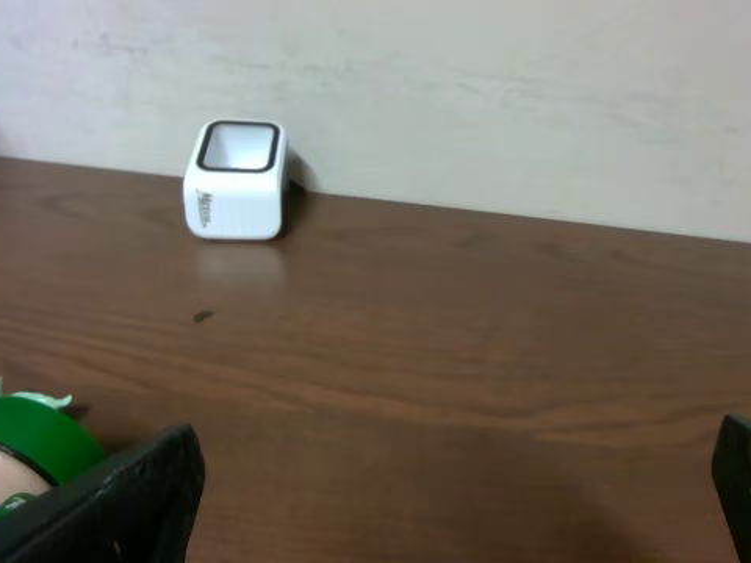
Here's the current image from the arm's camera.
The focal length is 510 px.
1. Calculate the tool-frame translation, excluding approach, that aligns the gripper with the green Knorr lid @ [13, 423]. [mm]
left: 185 and down: 73
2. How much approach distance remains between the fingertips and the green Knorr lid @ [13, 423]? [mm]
95
